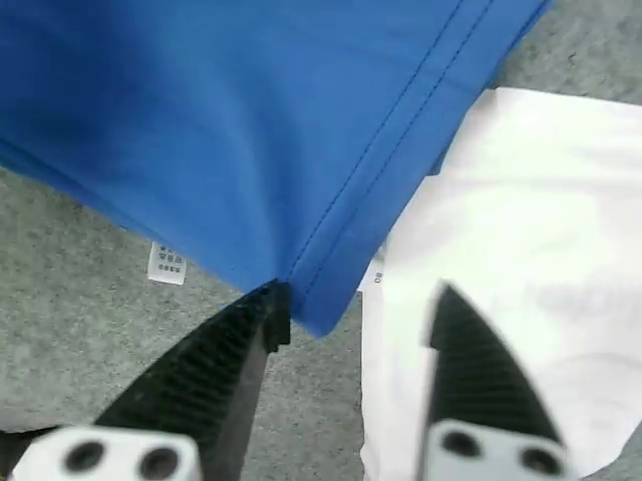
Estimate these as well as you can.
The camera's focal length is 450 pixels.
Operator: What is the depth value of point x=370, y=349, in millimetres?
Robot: 217
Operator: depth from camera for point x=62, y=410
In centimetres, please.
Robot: 24.5
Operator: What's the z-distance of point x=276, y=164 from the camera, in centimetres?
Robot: 16.9
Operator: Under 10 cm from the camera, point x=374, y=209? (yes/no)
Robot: no
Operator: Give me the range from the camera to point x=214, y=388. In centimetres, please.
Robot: 9.2
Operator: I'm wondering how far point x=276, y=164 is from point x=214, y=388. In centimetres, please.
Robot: 9.6
